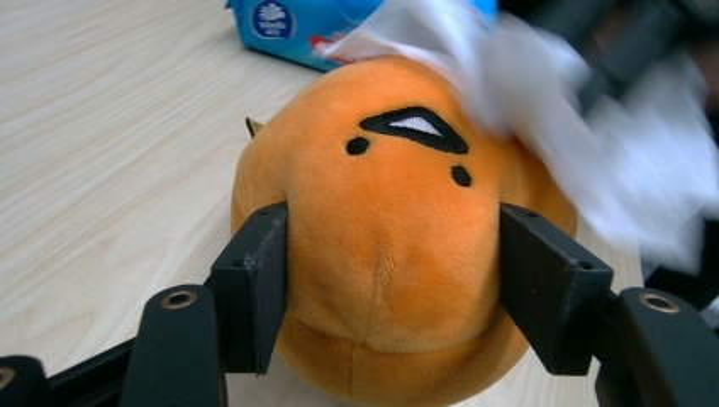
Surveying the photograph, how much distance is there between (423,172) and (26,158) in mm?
226

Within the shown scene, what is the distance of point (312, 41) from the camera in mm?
276

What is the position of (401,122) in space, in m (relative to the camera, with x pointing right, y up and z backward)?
(0.010, 0.020, -0.091)

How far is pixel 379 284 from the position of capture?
7.8 centimetres

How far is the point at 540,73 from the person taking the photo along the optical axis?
3.37 inches

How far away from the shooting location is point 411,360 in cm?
8.2

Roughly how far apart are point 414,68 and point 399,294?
0.060 metres

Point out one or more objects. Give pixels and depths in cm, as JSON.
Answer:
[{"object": "toy", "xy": [399, 255], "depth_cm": 7.9}, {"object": "wipe", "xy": [626, 170], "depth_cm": 9.1}]

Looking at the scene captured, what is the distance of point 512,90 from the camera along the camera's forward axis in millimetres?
93

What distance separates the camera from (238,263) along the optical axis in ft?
0.223

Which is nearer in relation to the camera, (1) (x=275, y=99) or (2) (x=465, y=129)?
(2) (x=465, y=129)

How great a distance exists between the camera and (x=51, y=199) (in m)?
0.183

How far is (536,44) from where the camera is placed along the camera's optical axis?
3.33 inches

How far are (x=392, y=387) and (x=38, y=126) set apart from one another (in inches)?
9.86

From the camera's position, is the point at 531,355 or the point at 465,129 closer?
the point at 465,129

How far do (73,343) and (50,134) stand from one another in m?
0.134

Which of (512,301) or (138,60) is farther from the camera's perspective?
(138,60)

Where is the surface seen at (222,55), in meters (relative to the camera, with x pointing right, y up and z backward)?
(-0.109, 0.119, -0.293)
